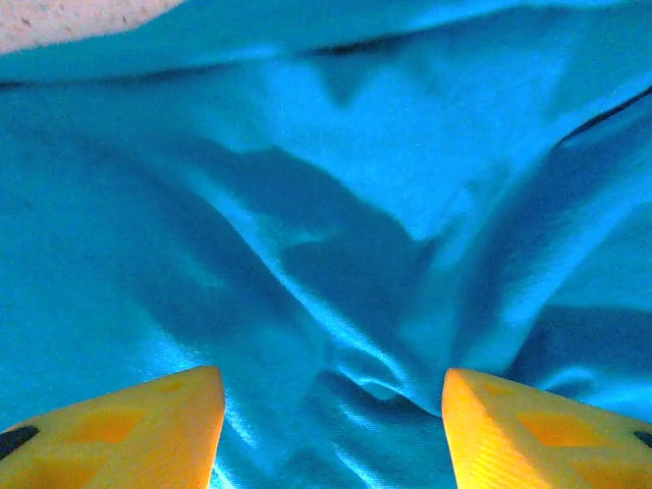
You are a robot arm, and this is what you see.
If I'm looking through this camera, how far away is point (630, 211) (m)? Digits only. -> 0.125
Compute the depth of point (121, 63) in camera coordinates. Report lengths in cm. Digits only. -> 12.7
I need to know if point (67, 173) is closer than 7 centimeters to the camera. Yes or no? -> no
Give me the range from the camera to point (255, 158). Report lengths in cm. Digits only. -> 13.1
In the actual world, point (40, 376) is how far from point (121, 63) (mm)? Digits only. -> 113
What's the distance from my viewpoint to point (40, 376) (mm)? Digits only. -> 140
